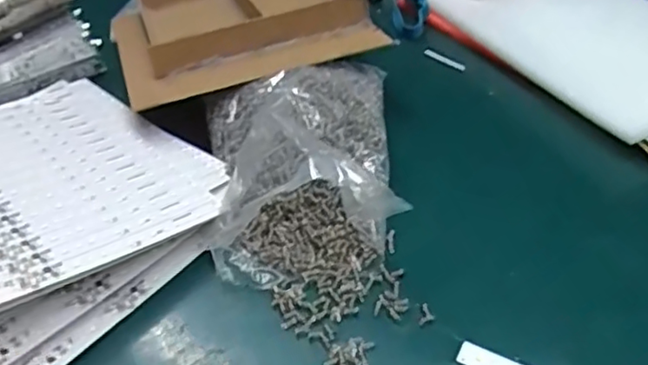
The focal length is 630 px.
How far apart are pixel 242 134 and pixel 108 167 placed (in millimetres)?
117

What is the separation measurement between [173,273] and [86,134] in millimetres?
168

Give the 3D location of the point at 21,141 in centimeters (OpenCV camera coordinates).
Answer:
(-26.3, -3.6, 54.7)

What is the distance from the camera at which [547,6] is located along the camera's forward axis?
71.1 centimetres

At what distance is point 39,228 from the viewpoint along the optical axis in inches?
18.00

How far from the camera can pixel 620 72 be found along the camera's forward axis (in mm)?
627

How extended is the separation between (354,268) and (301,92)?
15.8cm

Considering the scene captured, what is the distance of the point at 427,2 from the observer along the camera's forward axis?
753 mm

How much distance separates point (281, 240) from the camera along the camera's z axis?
50.9cm

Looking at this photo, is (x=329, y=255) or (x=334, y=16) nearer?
(x=329, y=255)

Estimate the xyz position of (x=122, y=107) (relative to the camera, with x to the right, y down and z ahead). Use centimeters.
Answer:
(-19.7, -7.3, 61.4)

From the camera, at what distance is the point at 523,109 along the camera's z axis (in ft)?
2.128

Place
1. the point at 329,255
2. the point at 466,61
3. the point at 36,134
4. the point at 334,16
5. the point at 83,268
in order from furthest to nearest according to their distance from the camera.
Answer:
the point at 466,61 → the point at 334,16 → the point at 36,134 → the point at 329,255 → the point at 83,268

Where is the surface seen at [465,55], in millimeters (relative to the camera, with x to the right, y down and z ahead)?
(163, -147, 727)

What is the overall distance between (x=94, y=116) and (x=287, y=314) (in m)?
0.285

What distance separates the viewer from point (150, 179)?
52.8 centimetres

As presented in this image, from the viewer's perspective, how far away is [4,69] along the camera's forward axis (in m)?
0.636

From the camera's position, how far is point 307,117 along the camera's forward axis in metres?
0.530

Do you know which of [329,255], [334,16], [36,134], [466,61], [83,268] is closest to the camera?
[83,268]

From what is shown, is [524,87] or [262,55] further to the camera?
[524,87]

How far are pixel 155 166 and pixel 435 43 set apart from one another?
371 millimetres

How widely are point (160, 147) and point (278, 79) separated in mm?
126

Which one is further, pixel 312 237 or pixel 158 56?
pixel 158 56
